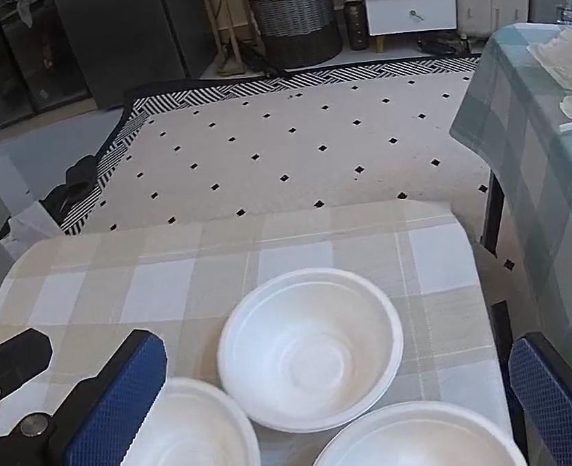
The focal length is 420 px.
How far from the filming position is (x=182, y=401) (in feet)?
1.04

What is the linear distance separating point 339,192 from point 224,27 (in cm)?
141.1

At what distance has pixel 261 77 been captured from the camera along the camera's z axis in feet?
5.79

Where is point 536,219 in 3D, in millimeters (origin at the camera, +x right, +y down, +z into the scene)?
(295, -14, 432)

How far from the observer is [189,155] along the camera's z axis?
143.3 centimetres

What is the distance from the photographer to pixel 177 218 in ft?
3.94

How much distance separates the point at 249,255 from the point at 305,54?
151.9 cm

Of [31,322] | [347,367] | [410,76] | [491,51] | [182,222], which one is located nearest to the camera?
[347,367]

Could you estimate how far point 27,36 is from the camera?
1.84 meters

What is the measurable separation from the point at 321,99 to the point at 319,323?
1.27 m

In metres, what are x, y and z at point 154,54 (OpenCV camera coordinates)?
(-0.630, -0.815, 1.764)

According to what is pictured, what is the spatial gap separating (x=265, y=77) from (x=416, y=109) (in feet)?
2.41

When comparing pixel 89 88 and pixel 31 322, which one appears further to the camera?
pixel 89 88

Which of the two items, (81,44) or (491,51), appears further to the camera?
(81,44)

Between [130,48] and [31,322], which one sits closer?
[31,322]

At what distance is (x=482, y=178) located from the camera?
102.8 cm

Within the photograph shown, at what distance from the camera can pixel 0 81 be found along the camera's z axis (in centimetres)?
205.3

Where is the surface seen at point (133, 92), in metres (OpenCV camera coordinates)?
(-0.766, -0.679, 1.894)

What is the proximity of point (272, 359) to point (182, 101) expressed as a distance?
1642 mm

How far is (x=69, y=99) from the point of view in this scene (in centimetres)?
210.3

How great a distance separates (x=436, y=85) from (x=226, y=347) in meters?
1.40

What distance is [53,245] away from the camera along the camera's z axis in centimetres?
57.3

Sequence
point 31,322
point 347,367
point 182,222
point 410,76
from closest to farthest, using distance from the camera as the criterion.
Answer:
point 347,367
point 31,322
point 182,222
point 410,76
